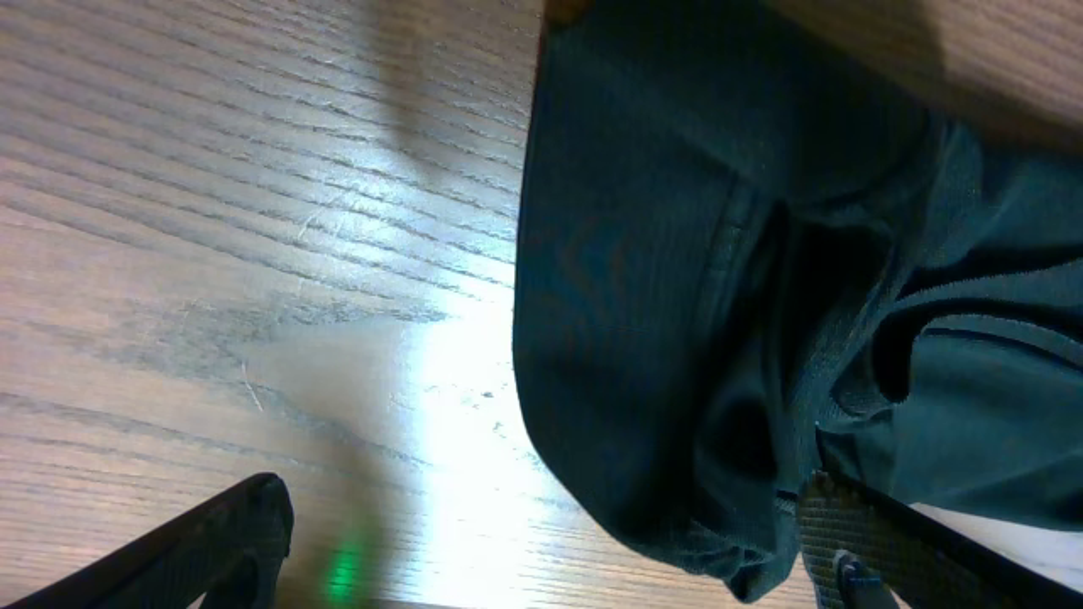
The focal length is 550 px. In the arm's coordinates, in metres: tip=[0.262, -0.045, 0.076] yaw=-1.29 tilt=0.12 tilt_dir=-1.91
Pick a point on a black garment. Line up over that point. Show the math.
Black garment: at (742, 374)
Spot straight below the gripper: (516, 272)
Gap right in the image ~ 0.065 m
Gap up in the image ~ -0.022 m
Image right, in the arm's axes = (cos(yaw), sin(yaw)) = (cos(-1.29), sin(-1.29)) = (0.277, -0.961)
Image up, in the arm's axes = (-sin(yaw), cos(yaw)) = (0.961, 0.277)
Move = gap right * image right + gap up * image up = 0.065 * (0.277, -0.961) + (-0.022) * (0.961, 0.277) = (-0.003, -0.069) m
New position = tip + move = (0.262, -0.045) + (-0.003, -0.069) = (0.259, -0.114) m
Distance to move = sqrt((-0.003)**2 + (-0.069)**2) = 0.069 m
Lined up before the move (within 0.02 m)? 0.069 >= 0.02, so no
